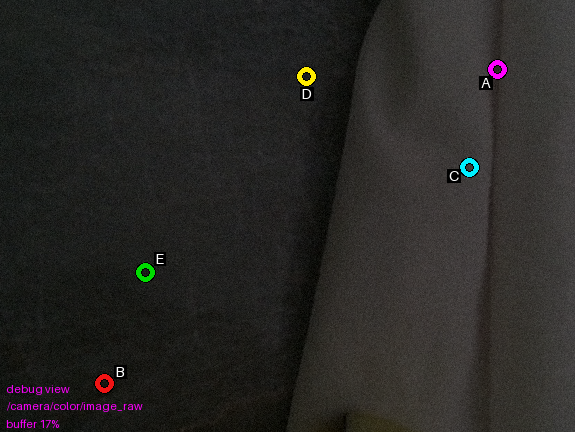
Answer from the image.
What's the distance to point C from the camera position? About 8.9 centimeters.
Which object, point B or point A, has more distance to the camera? The farther one is point A.
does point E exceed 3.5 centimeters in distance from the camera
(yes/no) Yes
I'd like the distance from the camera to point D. It's roughly 8.3 centimeters from the lens.
